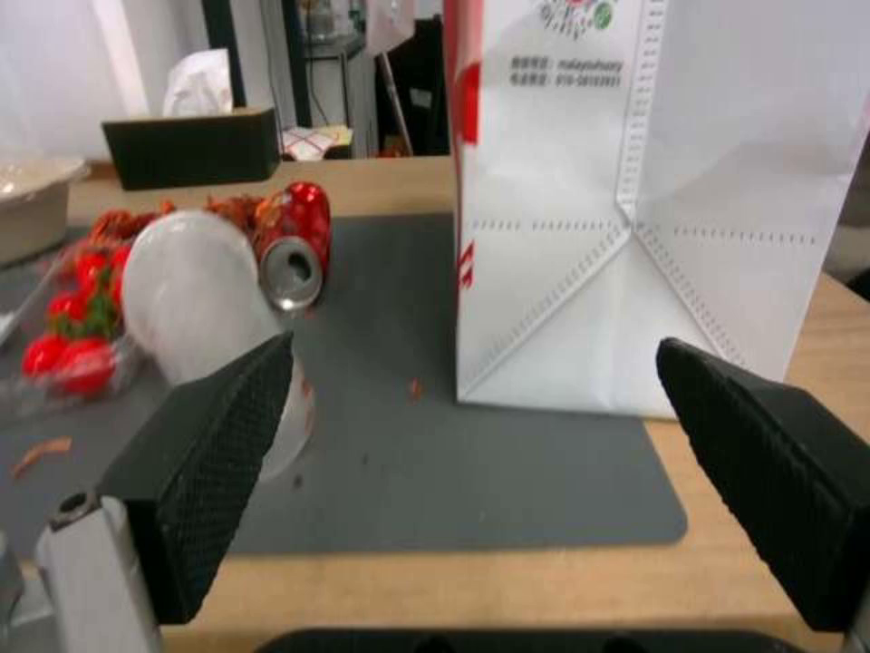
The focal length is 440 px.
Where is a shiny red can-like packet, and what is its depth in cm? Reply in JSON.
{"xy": [295, 238], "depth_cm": 40.7}
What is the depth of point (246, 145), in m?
0.684
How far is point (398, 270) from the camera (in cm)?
45.4
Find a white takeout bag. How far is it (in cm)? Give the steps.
Location: (652, 226)
Opposite edges: (456, 208), (841, 208)
Size in the image = 841 - 456 = 385 px
Actual size ≈ 19.7 cm
Depth = focal length * actual size / size in the image = 440 * 19.7 / 385 = 22.5 cm
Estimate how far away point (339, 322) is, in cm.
38.4
